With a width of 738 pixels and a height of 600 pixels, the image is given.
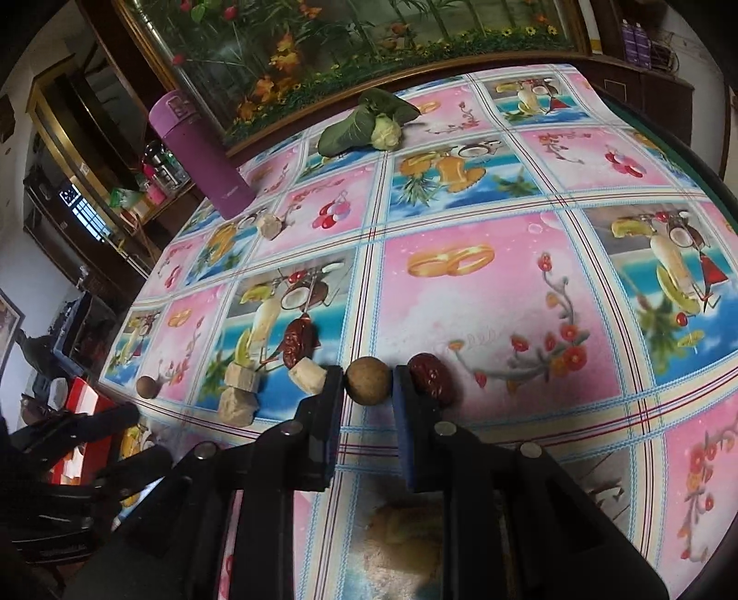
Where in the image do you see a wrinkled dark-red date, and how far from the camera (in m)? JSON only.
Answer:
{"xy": [432, 380], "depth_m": 0.116}

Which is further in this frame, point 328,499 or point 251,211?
point 251,211

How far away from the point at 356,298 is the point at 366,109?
0.250m

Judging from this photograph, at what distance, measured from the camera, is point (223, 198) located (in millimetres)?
358

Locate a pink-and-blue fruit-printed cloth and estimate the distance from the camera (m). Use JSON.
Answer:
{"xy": [462, 299], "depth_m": 0.146}

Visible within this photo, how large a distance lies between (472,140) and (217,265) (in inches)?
12.61

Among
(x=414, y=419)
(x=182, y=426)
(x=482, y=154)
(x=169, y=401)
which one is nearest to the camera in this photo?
(x=414, y=419)

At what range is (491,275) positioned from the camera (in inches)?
5.77

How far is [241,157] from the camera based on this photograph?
1.171 metres

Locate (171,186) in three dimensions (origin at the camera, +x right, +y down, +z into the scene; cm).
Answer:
(-120.7, -73.3, 135.1)

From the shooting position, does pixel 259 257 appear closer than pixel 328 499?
No

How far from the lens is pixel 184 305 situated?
283 millimetres

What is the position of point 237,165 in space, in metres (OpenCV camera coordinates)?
(-0.647, -0.702, 1.212)

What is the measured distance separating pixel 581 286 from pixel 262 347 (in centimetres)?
20.1

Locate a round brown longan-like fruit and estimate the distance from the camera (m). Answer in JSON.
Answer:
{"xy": [367, 380], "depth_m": 0.115}

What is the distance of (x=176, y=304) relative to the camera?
29.7cm

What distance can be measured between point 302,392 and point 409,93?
1.396 feet

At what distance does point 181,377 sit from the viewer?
0.207 meters

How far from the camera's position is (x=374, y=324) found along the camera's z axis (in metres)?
0.159

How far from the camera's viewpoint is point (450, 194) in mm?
204
